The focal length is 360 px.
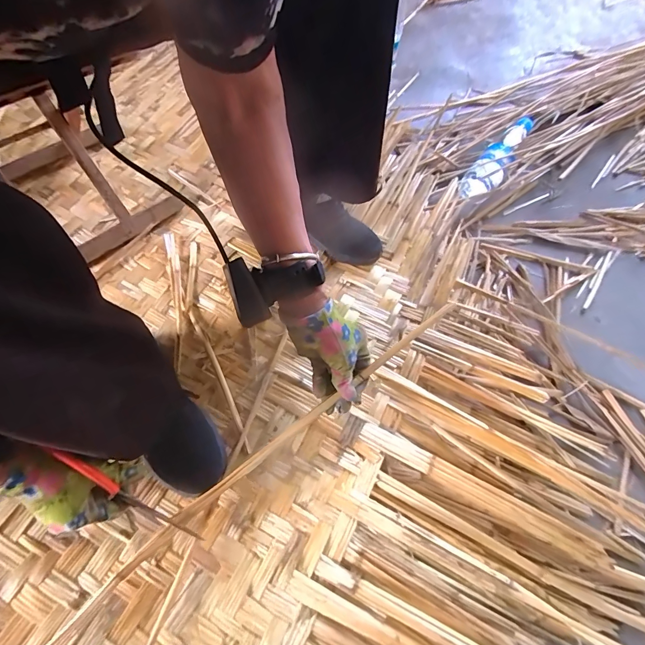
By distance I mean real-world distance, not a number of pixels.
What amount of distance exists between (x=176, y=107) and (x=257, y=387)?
2.073 feet

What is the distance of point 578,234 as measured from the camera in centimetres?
73.4

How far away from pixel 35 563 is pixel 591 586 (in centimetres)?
66.2

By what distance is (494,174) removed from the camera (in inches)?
28.35

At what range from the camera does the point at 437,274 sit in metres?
0.600

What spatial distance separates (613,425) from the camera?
554 millimetres

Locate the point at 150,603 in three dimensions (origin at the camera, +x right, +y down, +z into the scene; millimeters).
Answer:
(-189, 307, 377)

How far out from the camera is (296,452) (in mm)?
467

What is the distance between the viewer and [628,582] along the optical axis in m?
0.464

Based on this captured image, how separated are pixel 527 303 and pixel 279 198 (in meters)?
0.507

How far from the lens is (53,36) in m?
0.187

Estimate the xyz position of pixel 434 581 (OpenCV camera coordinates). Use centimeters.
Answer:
(12.8, 30.1, 42.1)

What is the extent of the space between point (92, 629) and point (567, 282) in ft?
2.769

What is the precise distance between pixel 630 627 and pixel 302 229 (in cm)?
60.9

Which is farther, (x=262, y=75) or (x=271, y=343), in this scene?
(x=271, y=343)

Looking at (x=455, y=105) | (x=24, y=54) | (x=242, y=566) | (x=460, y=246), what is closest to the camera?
(x=24, y=54)

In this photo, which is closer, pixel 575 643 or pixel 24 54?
pixel 24 54

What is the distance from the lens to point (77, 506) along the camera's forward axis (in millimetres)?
330

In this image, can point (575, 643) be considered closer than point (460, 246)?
Yes

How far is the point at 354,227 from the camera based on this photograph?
613 mm

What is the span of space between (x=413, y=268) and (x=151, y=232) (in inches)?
17.85

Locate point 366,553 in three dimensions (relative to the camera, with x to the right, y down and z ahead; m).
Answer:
(0.049, 0.270, 0.419)

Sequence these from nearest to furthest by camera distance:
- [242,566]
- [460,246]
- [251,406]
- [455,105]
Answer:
[242,566] < [251,406] < [460,246] < [455,105]
